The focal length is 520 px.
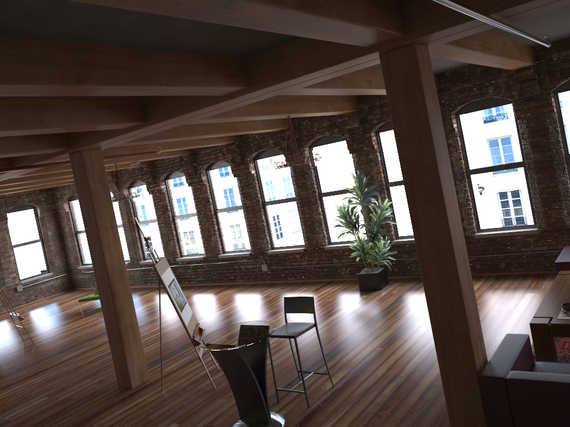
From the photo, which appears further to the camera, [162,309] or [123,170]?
[123,170]

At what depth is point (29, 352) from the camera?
9568mm

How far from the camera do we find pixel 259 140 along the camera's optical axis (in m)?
10.8

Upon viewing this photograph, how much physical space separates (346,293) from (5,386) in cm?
555

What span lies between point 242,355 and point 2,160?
467cm

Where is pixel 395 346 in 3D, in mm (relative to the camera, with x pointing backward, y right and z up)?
(-6386, 1325, -1599)

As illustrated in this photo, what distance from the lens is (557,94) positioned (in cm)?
769

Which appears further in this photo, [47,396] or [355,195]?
[355,195]

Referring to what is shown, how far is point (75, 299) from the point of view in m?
14.2

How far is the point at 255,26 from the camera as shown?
269cm

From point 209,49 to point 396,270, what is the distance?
258 inches

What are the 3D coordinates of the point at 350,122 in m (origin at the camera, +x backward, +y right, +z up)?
(-9.28, 1.17, 1.64)

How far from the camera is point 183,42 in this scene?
145 inches

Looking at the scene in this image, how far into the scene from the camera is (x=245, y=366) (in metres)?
4.78

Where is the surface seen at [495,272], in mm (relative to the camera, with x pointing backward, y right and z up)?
(-8540, 3401, -958)

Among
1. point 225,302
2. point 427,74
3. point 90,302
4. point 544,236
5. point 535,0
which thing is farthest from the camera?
point 90,302

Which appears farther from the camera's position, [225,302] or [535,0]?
[225,302]

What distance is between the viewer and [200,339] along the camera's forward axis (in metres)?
6.31

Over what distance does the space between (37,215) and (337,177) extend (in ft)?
32.9

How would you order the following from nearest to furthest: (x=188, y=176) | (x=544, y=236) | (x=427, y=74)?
1. (x=427, y=74)
2. (x=544, y=236)
3. (x=188, y=176)

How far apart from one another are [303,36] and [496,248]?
6.50 metres

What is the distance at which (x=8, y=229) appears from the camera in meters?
14.8

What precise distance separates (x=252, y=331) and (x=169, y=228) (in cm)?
849
